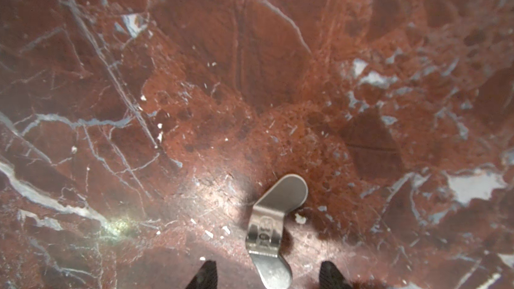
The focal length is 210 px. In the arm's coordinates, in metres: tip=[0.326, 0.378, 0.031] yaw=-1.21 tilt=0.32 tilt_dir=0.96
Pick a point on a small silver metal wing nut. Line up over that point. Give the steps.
Small silver metal wing nut: at (266, 231)
Spot straight below the gripper: (269, 261)
Offset right in the picture ~ -0.002 m
Offset up in the picture ~ 0.016 m
Picture right, in the arm's axes = (cos(yaw), sin(yaw)) = (cos(-1.21), sin(-1.21)) = (0.353, -0.936)
Picture up, in the arm's axes = (-sin(yaw), cos(yaw)) = (0.936, 0.353)
Move = offset right * picture right + offset up * picture up = -0.002 * (0.353, -0.936) + 0.016 * (0.936, 0.353) = (0.014, 0.008) m
Goal = tip + move = (0.326, 0.378) + (0.014, 0.008) = (0.340, 0.386) m
Distance to move = sqrt(0.014**2 + 0.008**2) = 0.016 m
Lined up already (within 0.02 m)? 0.016 < 0.02, so yes
